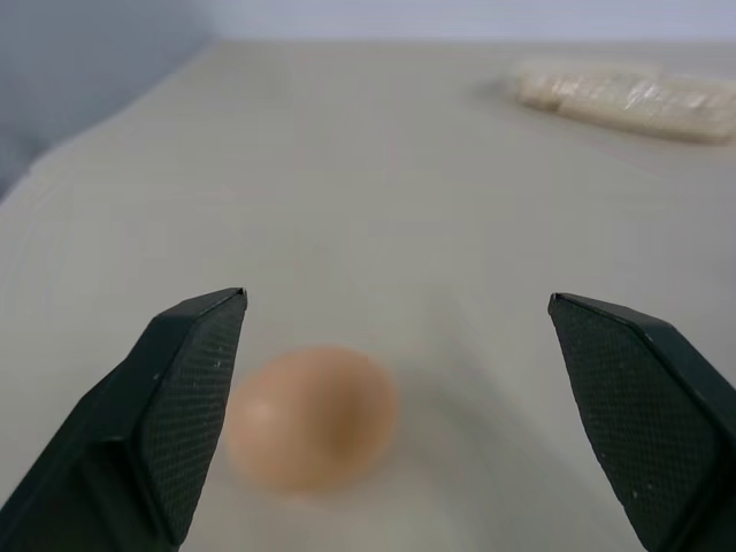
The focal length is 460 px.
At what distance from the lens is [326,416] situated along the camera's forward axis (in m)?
0.137

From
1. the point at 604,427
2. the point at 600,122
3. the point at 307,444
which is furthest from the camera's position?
the point at 600,122

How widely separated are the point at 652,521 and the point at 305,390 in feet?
0.318

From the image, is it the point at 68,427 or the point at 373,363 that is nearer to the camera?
the point at 68,427

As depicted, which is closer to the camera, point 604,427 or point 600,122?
point 604,427

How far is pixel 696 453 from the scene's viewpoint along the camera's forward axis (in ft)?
0.198

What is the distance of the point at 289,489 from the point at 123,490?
7.1 centimetres

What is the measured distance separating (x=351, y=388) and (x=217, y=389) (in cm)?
6.7

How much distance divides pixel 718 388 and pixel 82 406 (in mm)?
87

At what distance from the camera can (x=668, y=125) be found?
0.346m

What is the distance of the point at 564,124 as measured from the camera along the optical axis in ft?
1.140

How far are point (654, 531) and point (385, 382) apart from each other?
3.58 inches

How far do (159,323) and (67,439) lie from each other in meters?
0.022

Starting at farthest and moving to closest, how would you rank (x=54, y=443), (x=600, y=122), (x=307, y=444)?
(x=600, y=122)
(x=307, y=444)
(x=54, y=443)

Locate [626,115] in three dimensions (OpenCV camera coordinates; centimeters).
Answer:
(20.9, -13.1, 36.2)

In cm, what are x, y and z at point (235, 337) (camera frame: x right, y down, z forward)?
(-2.7, 1.2, 9.6)

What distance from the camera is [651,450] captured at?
0.068 m

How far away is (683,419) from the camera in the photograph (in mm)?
62

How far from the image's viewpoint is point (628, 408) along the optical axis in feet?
0.242

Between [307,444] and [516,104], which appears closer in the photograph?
[307,444]

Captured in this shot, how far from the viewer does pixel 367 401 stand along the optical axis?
0.143 m

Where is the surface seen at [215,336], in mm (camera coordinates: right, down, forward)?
(-27, 11, 83)

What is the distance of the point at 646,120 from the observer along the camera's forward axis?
0.354 m
